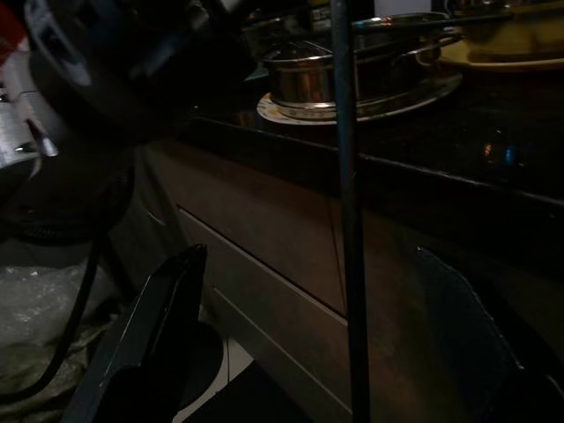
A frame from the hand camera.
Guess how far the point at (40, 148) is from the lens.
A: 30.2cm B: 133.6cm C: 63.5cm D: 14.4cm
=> D: 14.4cm
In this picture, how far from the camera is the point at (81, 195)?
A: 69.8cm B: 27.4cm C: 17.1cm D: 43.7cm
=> C: 17.1cm
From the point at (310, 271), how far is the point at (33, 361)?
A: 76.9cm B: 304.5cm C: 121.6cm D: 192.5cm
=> A: 76.9cm
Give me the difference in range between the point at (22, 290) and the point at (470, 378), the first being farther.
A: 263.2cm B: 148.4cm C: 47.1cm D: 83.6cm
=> D: 83.6cm
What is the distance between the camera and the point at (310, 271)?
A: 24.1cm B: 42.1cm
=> B: 42.1cm
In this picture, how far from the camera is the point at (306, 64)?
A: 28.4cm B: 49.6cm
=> A: 28.4cm
